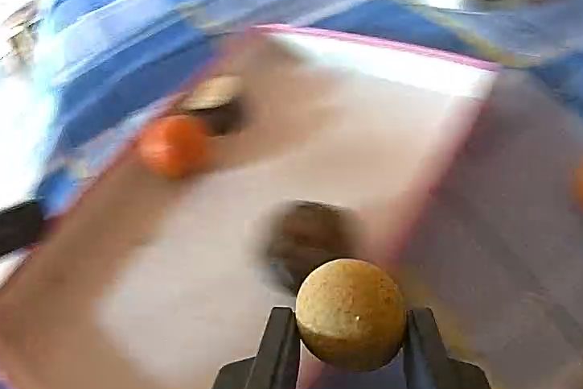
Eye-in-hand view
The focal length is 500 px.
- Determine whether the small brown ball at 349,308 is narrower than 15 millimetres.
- nope
